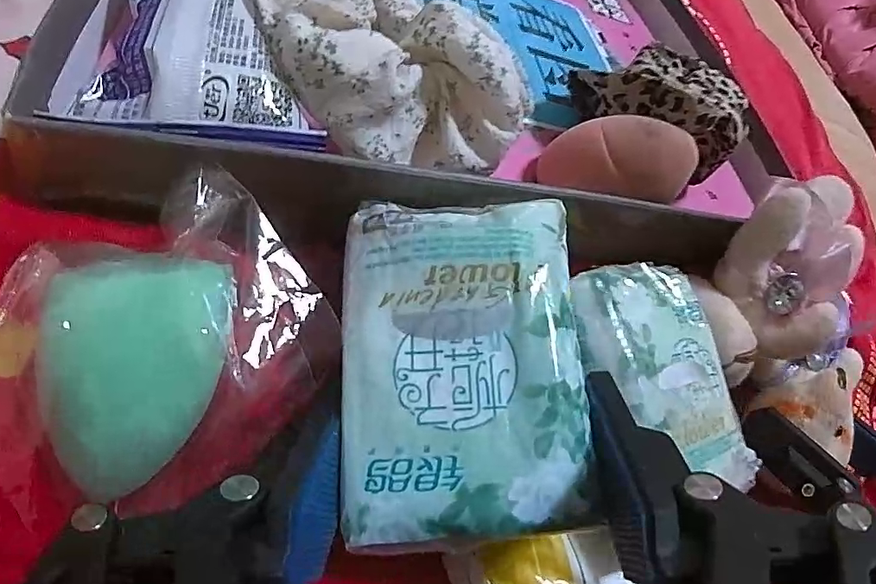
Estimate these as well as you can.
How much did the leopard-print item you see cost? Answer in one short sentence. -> I can't tell its price from the photo.
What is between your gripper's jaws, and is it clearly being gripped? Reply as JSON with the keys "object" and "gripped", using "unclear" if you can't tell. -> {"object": "tissue pack", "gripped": "unclear"}
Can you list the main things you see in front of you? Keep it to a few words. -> Tissue packs, sponges, scrunchies, grey box, plush items
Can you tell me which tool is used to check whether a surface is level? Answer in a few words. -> A spirit level
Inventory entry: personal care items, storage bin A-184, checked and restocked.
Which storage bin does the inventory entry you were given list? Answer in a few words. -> Bin A-184
How far away from the viewer does the green tissue pack @ column 458, row 378 sit? -> 10.0cm
Judging by the image, how wide do you think the green tissue pack @ column 458, row 378 is? -> 4.9cm
